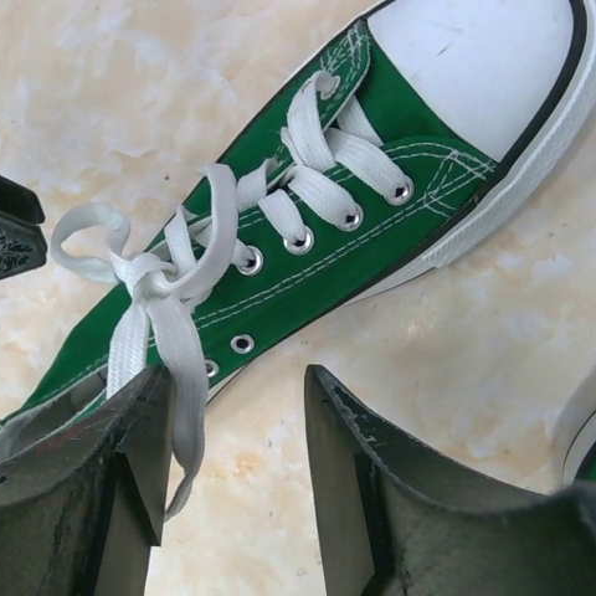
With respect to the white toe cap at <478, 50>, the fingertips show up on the left side of the frame.
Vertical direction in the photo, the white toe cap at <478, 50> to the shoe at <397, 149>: down.
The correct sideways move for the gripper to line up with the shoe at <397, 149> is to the right.
